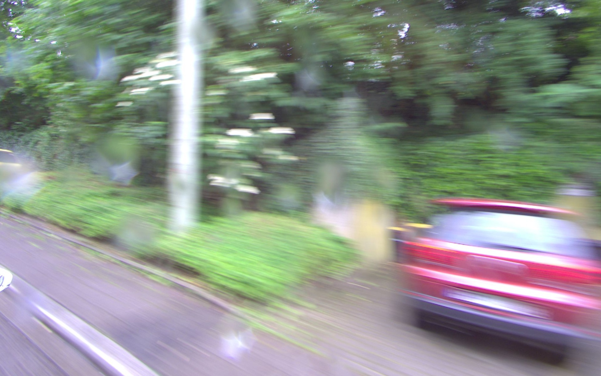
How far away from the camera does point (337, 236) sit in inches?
242

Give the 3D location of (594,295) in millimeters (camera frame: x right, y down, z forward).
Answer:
(2586, 844, 2733)

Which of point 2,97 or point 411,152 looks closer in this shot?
point 411,152

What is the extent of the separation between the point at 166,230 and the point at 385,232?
5.63 metres

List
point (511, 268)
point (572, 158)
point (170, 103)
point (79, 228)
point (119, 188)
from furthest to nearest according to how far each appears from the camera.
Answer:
point (119, 188), point (572, 158), point (79, 228), point (170, 103), point (511, 268)

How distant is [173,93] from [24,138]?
50.8 feet

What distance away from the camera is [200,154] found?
17.6ft

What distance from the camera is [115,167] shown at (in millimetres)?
10163

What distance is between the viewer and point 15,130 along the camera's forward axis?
15.2m

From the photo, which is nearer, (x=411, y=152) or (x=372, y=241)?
(x=372, y=241)

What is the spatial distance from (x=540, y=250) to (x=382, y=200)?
5020mm

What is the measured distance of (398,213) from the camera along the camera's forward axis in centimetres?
916

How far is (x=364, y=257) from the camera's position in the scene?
6.48 m

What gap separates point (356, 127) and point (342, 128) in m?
0.32

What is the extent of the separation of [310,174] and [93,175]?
866 cm

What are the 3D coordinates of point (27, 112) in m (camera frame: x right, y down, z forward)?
(-13.03, -3.81, 14.66)

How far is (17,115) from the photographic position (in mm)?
15862

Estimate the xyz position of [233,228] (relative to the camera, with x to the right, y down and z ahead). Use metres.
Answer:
(-1.04, 0.47, 4.71)

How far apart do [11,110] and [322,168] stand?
1804cm

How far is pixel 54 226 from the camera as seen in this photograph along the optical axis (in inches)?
238

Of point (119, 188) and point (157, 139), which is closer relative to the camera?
point (157, 139)

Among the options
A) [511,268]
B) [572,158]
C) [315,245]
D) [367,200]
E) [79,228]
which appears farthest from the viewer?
[572,158]

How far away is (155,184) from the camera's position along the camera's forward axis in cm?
934
